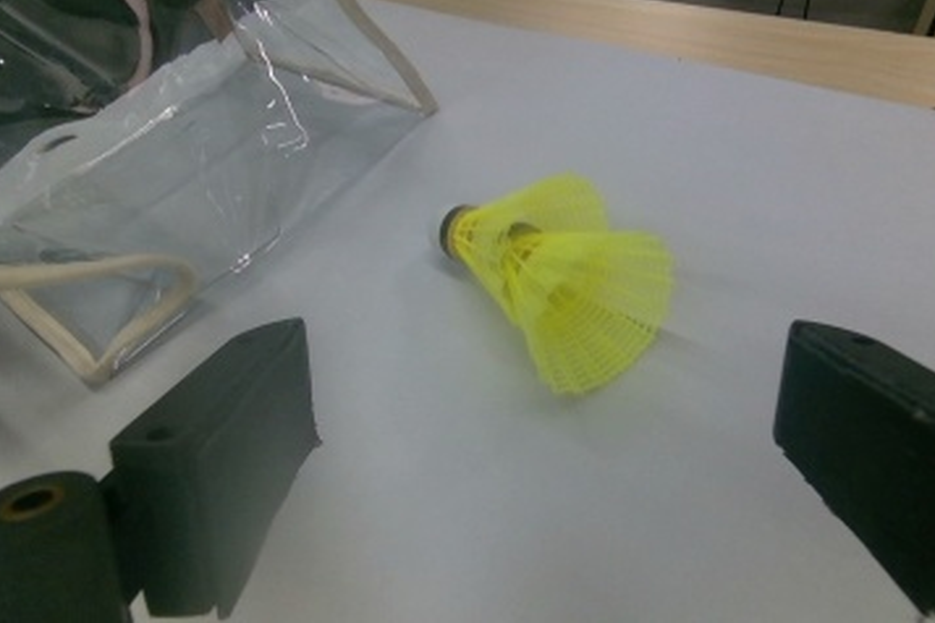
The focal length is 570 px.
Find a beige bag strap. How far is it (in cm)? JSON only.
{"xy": [1, 278], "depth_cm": 19.5}
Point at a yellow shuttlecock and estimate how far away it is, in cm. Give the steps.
Position in the image: (582, 310)
Edge pixels: (514, 195), (638, 357)
Apparent size = sqrt((638 - 514)^2 + (357 - 195)^2) = 204 px
Actual size ≈ 8.1 cm
Distance = focal length * actual size / apparent size = 570 * 8.1 / 204 = 22.6 cm
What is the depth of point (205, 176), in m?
0.36
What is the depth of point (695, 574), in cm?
17.7
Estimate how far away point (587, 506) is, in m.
0.20
